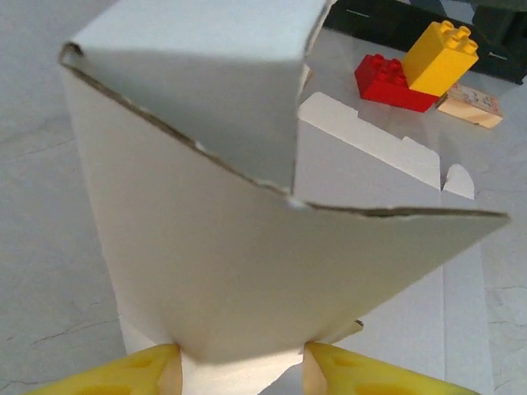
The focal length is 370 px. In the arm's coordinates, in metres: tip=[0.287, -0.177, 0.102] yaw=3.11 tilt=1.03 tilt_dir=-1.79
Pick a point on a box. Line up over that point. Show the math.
Box: pixel (226, 253)
Spot straight below the gripper: (242, 364)
Gap right in the image ≈ -0.016 m
Gap up in the image ≈ 0.008 m
Image right, in the arm's axes = (cos(yaw), sin(yaw)) = (cos(3.11), sin(3.11)) = (-1.000, 0.032)
Image up, in the arm's axes = (-sin(yaw), cos(yaw)) = (-0.032, -1.000)
Move = gap right × image right + gap up × image up = -0.016 × (-1.000, 0.032) + 0.008 × (-0.032, -1.000) = (0.016, -0.009) m
Target = tip + move = (0.287, -0.177) + (0.016, -0.009) = (0.303, -0.186) m
Distance to move = √(0.016² + (-0.009)²) = 0.018 m
Lined up already (within 0.02 m)? 0.018 < 0.02, so yes
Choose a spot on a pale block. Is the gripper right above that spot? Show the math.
Pale block: pixel (469, 104)
Spot straight below the gripper: (242, 364)
Gap right in the image ≈ 0.228 m
Gap up in the image ≈ 0.238 m
Image right, in the arm's axes = (cos(yaw), sin(yaw)) = (cos(3.11), sin(3.11)) = (-1.000, 0.032)
Image up, in the arm's axes = (-sin(yaw), cos(yaw)) = (-0.032, -1.000)
Move = gap right × image right + gap up × image up = 0.228 × (-1.000, 0.032) + 0.238 × (-0.032, -1.000) = (-0.236, -0.231) m
Target = tip + move = (0.287, -0.177) + (-0.236, -0.231) = (0.051, -0.408) m
Distance to move = √((-0.236)² + (-0.231)²) = 0.330 m
Lined up (within 0.02 m)? 0.330 ≥ 0.02, so no
